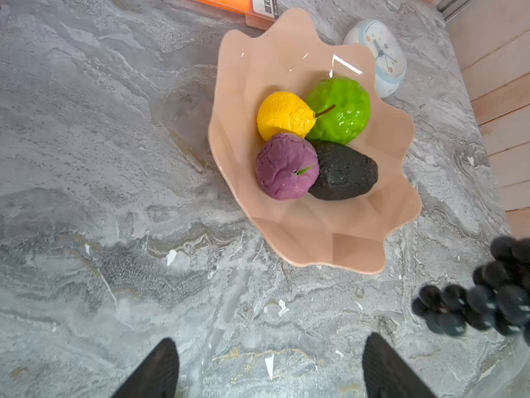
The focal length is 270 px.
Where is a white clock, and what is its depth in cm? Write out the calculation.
Pixel: (371, 33)
Edges: (359, 22), (399, 85)
Size in pixels = sqrt((399 - 359)^2 + (85 - 22)^2) = 75 px
True size ≈ 10.1 cm
Distance = focal length * true size / size in pixels = 270 * 10.1 / 75 = 36.4 cm
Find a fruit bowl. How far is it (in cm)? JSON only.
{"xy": [336, 233], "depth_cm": 29.1}
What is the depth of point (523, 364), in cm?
44.9
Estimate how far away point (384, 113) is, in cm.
33.6
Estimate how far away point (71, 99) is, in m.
0.229
